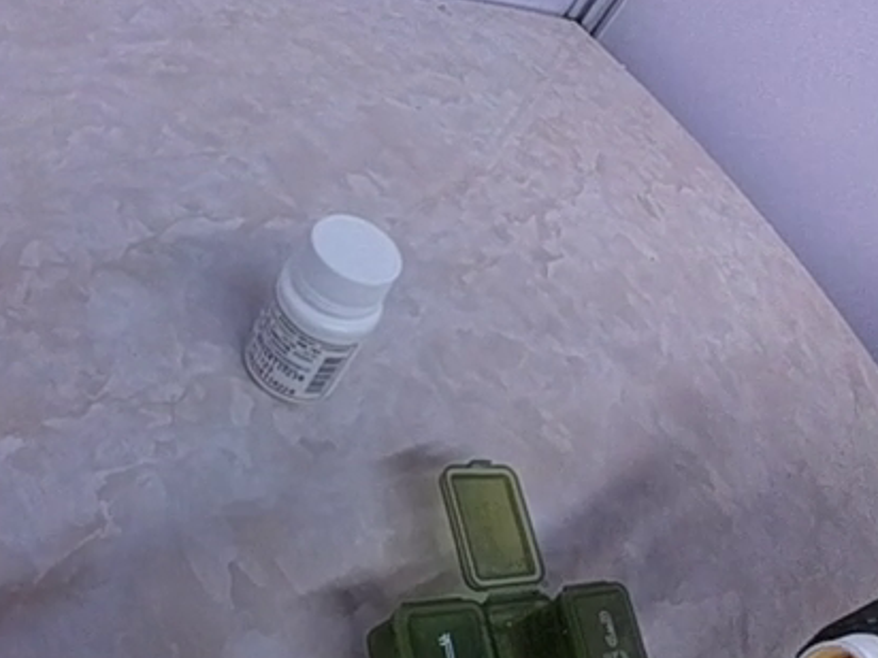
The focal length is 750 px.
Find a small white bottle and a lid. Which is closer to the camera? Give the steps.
Small white bottle: at (335, 280), depth ≈ 20.7 cm
Lid: at (482, 497), depth ≈ 23.1 cm
Depths: 20.7 < 23.1
Answer: small white bottle
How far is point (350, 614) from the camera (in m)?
0.216
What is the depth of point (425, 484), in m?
0.253
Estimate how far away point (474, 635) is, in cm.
19.7
